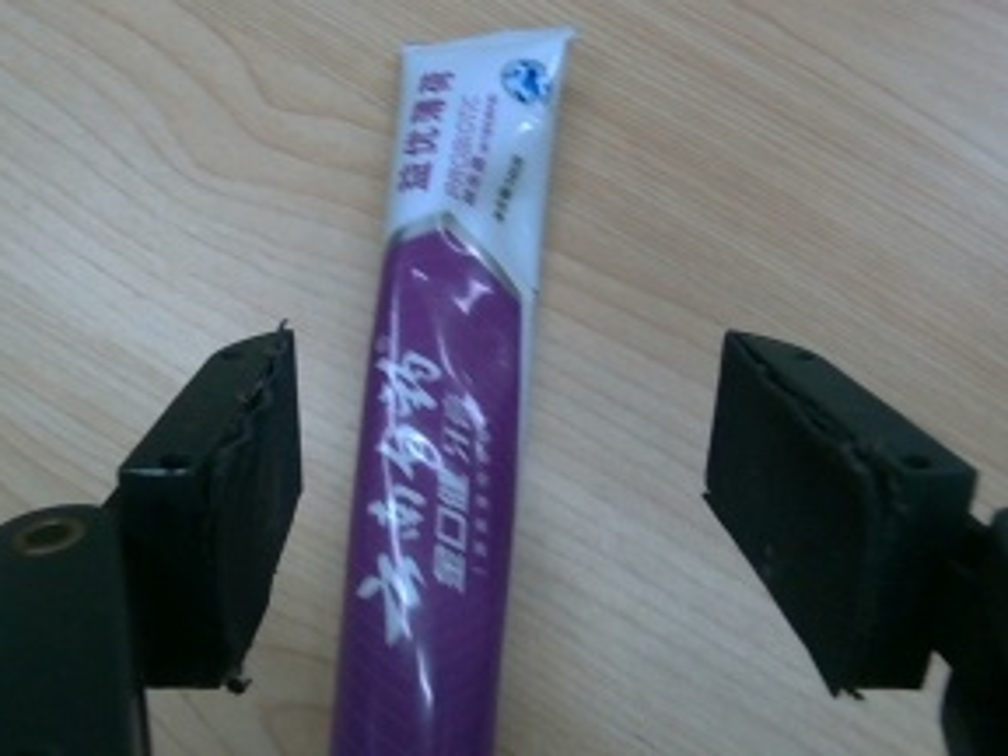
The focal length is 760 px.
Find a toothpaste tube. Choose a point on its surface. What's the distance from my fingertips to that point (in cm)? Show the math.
Where the fingertips would meet: pixel (503, 380), depth ≈ 11.2 cm
Toothpaste tube: pixel (477, 106), depth ≈ 17.8 cm
Ahead = object depth - fingertip depth = 17.8 - 11.2 = 6.6 cm
Right of the fingertips ≈ -0.1 cm
Down from the fingertips ≈ -6.0 cm
Total distance = √(ahead² + right² + down²) = √(6.6² + (-0.1)² + (-6.0)²) = 8.9 cm
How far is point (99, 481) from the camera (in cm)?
16.3
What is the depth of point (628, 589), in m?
0.16
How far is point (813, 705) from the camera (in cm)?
15.7
